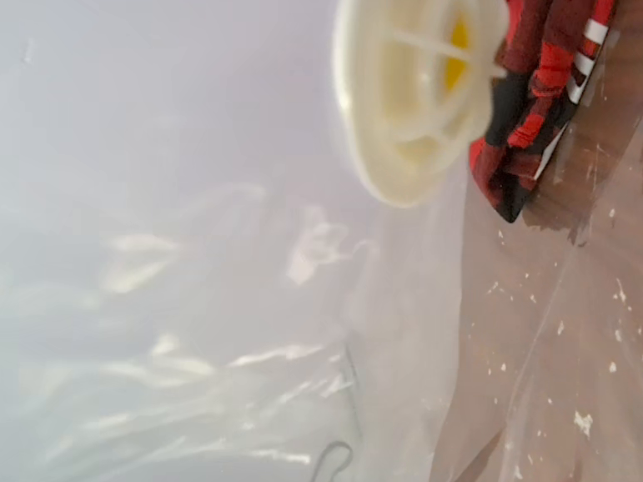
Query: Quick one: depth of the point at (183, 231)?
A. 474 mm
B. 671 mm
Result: B
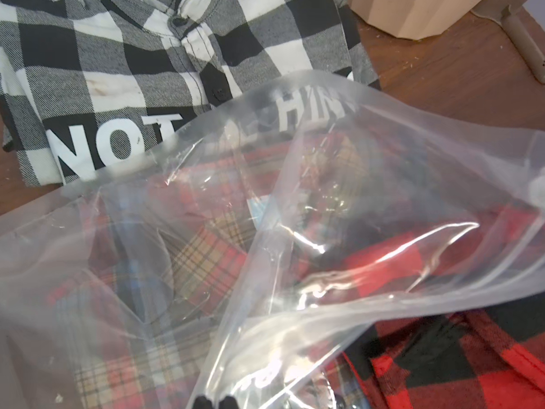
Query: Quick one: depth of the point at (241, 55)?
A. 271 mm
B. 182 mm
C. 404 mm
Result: A
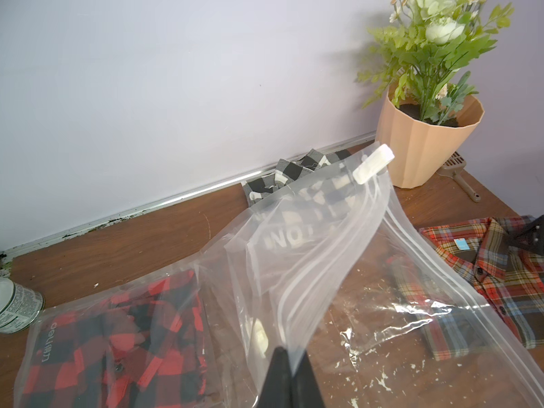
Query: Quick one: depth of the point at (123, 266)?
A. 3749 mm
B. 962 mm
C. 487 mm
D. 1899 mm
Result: C
